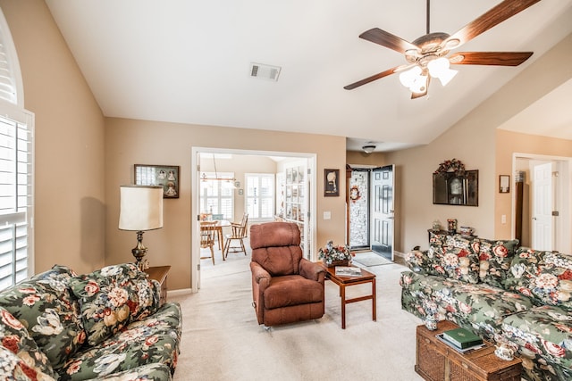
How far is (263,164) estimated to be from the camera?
7.81 m

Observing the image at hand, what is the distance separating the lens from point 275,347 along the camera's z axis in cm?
226

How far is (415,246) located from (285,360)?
405 centimetres

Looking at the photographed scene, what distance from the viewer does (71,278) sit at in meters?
1.57

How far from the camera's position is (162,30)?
2.24 metres

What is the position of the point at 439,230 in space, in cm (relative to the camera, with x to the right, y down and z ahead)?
(284, 75, 451)

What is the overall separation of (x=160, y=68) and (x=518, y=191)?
711 cm

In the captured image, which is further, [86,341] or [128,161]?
[128,161]

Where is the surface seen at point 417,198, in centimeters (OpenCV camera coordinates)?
(277, 17, 511)

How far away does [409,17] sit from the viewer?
92.8 inches

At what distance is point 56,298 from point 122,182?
85.8 inches

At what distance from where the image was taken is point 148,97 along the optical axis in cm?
296

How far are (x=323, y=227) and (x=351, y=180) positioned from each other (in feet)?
8.94

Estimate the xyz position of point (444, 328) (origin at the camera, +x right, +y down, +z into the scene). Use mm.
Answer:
(1211, 1057, 1854)

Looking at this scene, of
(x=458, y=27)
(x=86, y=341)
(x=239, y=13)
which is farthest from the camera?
(x=458, y=27)

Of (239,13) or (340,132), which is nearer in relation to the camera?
(239,13)

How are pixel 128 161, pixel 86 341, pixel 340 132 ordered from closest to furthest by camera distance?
pixel 86 341 → pixel 128 161 → pixel 340 132

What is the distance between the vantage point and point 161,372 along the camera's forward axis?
3.91 feet

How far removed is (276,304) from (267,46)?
2633 millimetres

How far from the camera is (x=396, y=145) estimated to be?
5121mm

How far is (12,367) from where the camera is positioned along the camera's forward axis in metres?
0.85

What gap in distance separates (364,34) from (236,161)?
248 inches

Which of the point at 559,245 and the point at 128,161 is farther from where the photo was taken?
the point at 559,245
